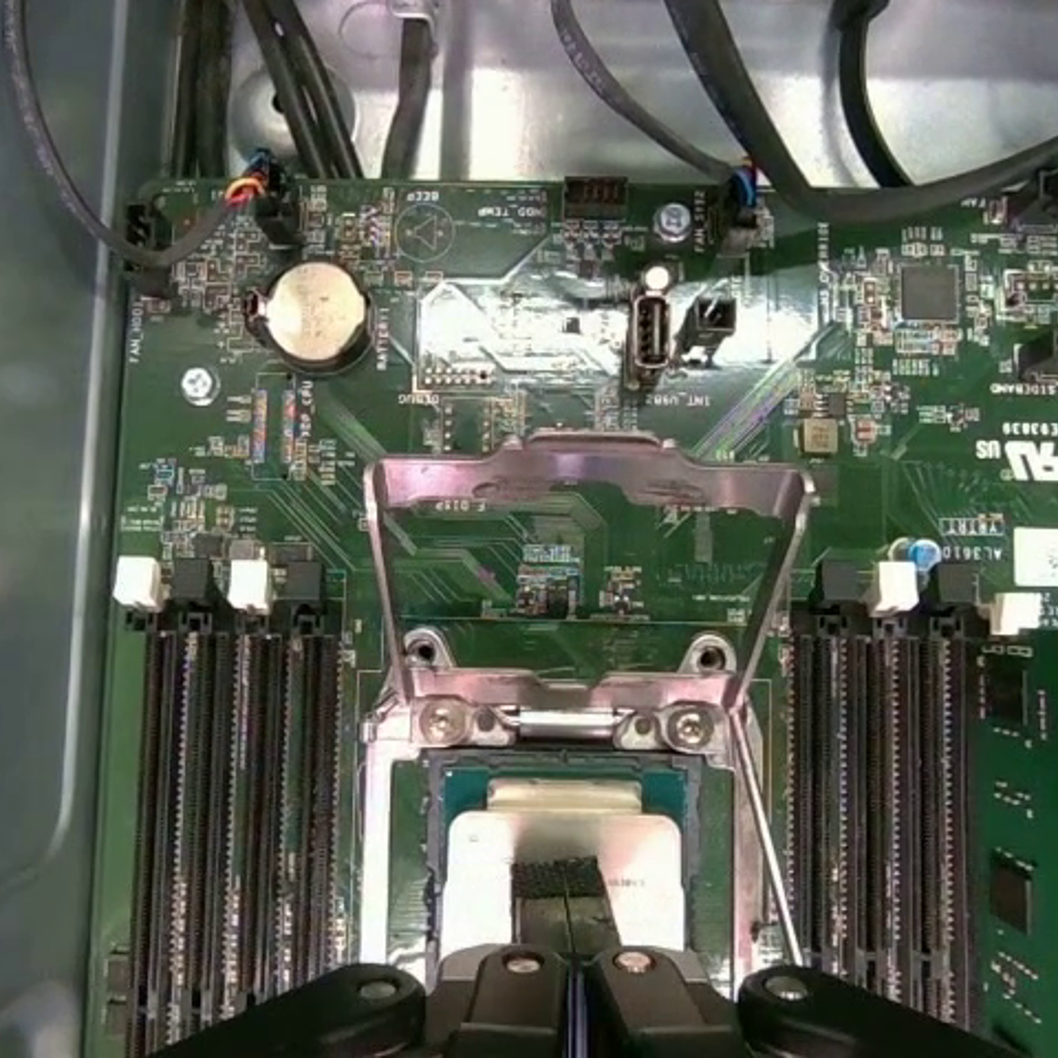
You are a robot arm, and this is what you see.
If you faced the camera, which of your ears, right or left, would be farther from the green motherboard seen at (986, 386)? Right.
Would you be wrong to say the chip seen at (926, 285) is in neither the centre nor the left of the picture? No.
